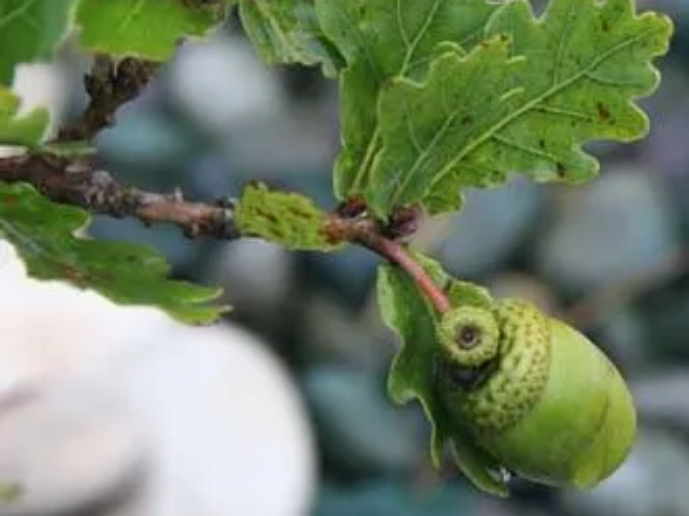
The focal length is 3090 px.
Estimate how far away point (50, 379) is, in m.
0.666
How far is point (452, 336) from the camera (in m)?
0.308
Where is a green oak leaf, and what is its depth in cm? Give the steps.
Position in the image: (519, 100)
Endpoints: (365, 192), (669, 21)
Size in the image = √((669 - 365)² + (192 - 21)²) = 349 px
True size ≈ 3.6 cm
Distance = focal length · true size / size in the image = 3090 · 3.6 / 349 = 31.9 cm
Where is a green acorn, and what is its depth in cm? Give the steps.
Position in the image: (533, 394)
Endpoints: (440, 319), (621, 462)
Size in the image = √((621 - 440)² + (462 - 319)²) = 231 px
True size ≈ 2.3 cm
Distance = focal length · true size / size in the image = 3090 · 2.3 / 231 = 30.8 cm
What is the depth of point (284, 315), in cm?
83.1
